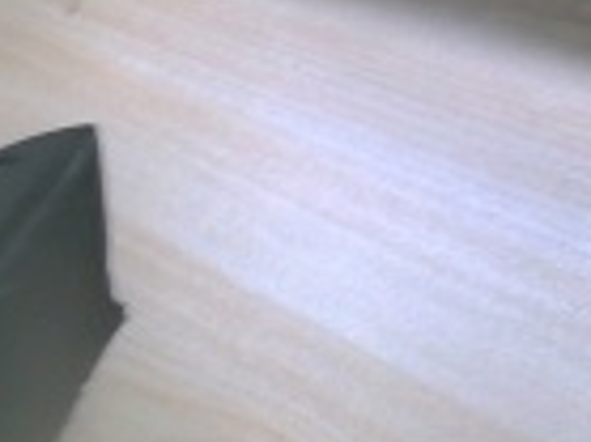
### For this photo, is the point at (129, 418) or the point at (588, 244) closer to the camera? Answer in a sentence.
Of the point at (129, 418) and the point at (588, 244), the lower depth value goes to the point at (588, 244).

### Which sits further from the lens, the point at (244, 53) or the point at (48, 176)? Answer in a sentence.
Given the point at (48, 176) and the point at (244, 53), the farther one from the lens is the point at (244, 53).

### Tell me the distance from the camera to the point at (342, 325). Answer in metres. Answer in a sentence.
The camera is separated from the point at (342, 325) by 0.173 metres.

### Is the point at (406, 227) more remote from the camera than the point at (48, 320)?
yes

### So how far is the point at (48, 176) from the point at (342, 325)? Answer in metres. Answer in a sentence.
As the crow flies, the point at (48, 176) to the point at (342, 325) is 0.093 metres.

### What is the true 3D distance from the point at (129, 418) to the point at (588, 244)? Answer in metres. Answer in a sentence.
The point at (588, 244) lies at a distance from the point at (129, 418) of about 0.094 metres.

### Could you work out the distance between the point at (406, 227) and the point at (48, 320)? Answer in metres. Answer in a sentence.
The actual distance between the point at (406, 227) and the point at (48, 320) is close to 0.098 metres.

